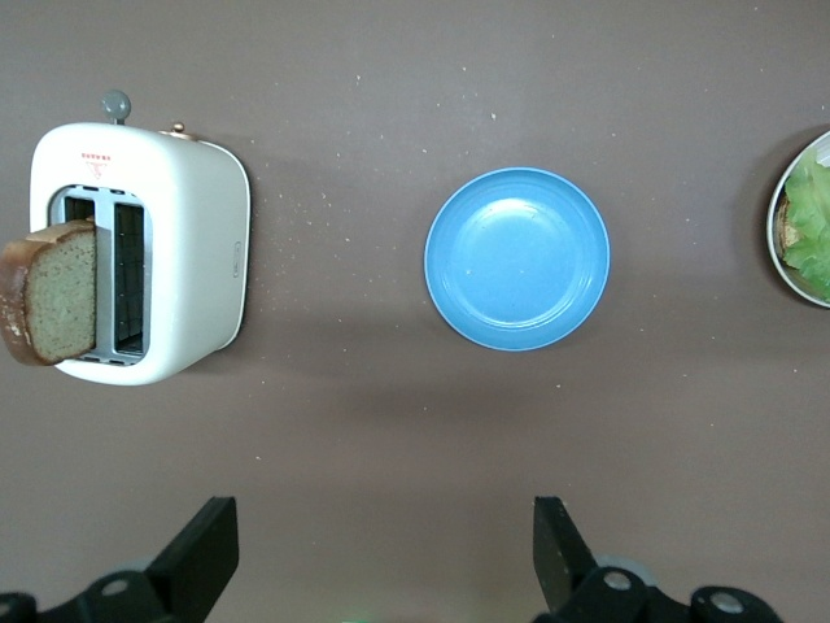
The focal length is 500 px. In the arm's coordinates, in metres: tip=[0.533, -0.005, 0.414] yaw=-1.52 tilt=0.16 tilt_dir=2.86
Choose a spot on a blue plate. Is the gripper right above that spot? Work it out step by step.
Blue plate: at (516, 258)
Spot straight below the gripper: (428, 287)
Offset right in the picture ≈ 0.098 m
Offset up in the picture ≈ 0.028 m
Picture right, in the arm's axes = (cos(yaw), sin(yaw)) = (cos(-1.52), sin(-1.52)) = (0.051, -0.999)
Picture up, in the arm's axes = (-sin(yaw), cos(yaw)) = (0.999, 0.051)
Move = offset right · picture right + offset up · picture up = 0.098 · (0.051, -0.999) + 0.028 · (0.999, 0.051) = (0.033, -0.096) m
Goal = tip + move = (0.533, -0.005) + (0.033, -0.096) = (0.566, -0.101) m
Length of the move = √(0.033² + (-0.096)²) = 0.102 m
Lined up (within 0.02 m)? 0.102 ≥ 0.02, so no
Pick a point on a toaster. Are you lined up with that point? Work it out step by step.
Toaster: at (165, 195)
Spot straight below the gripper: (428, 287)
Offset right in the picture ≈ -0.209 m
Offset up in the picture ≈ 0.103 m
Picture right, in the arm's axes = (cos(yaw), sin(yaw)) = (cos(-1.52), sin(-1.52)) = (0.051, -0.999)
Picture up, in the arm's axes = (-sin(yaw), cos(yaw)) = (0.999, 0.051)
Move = offset right · picture right + offset up · picture up = -0.209 · (0.051, -0.999) + 0.103 · (0.999, 0.051) = (0.092, 0.214) m
Goal = tip + move = (0.533, -0.005) + (0.092, 0.214) = (0.625, 0.209) m
Length of the move = √(0.092² + 0.214²) = 0.233 m
Lined up (within 0.02 m)? 0.233 ≥ 0.02, so no
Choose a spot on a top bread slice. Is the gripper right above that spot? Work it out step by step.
Top bread slice: at (47, 269)
Spot straight below the gripper: (428, 287)
Offset right in the picture ≈ -0.276 m
Offset up in the picture ≈ 0.051 m
Picture right, in the arm's axes = (cos(yaw), sin(yaw)) = (cos(-1.52), sin(-1.52)) = (0.051, -0.999)
Picture up, in the arm's axes = (-sin(yaw), cos(yaw)) = (0.999, 0.051)
Move = offset right · picture right + offset up · picture up = -0.276 · (0.051, -0.999) + 0.051 · (0.999, 0.051) = (0.037, 0.278) m
Goal = tip + move = (0.533, -0.005) + (0.037, 0.278) = (0.570, 0.273) m
Length of the move = √(0.037² + 0.278²) = 0.280 m
Lined up (within 0.02 m)? 0.280 ≥ 0.02, so no
